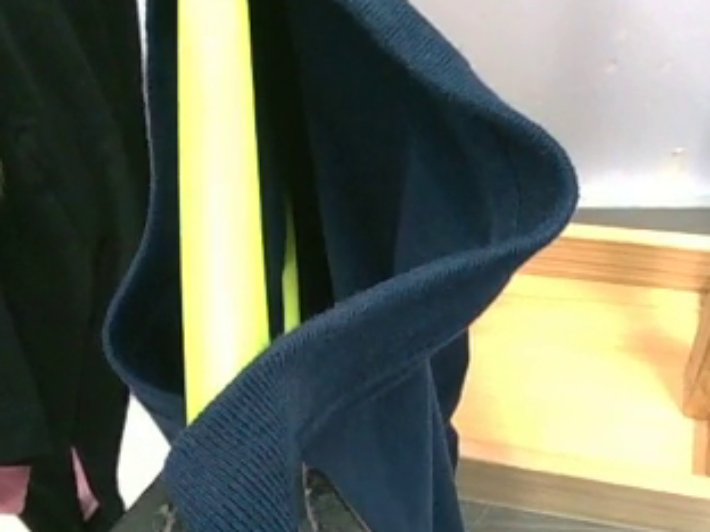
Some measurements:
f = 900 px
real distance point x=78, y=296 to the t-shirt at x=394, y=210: 232 millimetres
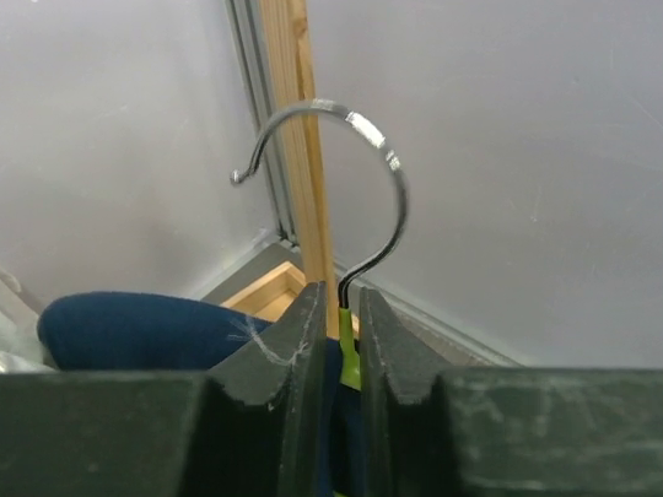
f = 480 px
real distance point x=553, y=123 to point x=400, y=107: 185 millimetres
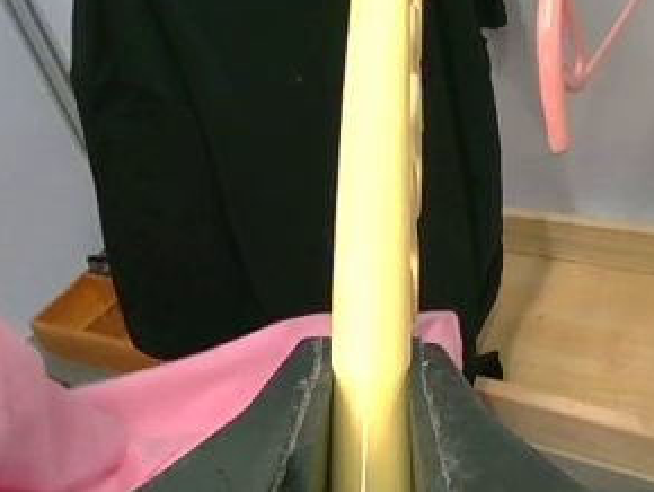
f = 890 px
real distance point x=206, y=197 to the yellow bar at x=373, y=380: 436 millimetres
